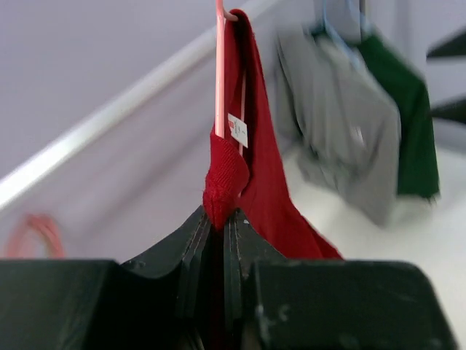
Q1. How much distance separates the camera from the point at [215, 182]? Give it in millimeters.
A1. 122

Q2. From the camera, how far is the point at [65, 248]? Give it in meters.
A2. 0.588

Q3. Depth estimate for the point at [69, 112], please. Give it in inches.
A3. 19.6

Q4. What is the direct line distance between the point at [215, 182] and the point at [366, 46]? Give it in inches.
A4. 20.8

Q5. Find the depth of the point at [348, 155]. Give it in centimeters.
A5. 68.1

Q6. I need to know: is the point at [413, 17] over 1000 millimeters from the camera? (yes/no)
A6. No.

